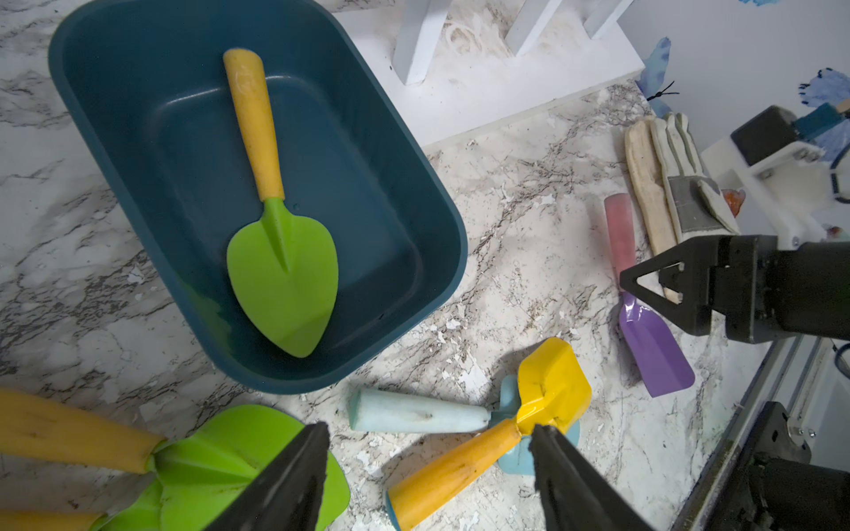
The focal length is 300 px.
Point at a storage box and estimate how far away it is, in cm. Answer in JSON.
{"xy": [405, 193], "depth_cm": 24.0}
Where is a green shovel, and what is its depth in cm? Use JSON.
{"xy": [283, 275], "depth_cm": 21.6}
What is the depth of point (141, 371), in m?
0.183
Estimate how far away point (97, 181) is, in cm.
20.0
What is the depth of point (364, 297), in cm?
23.6
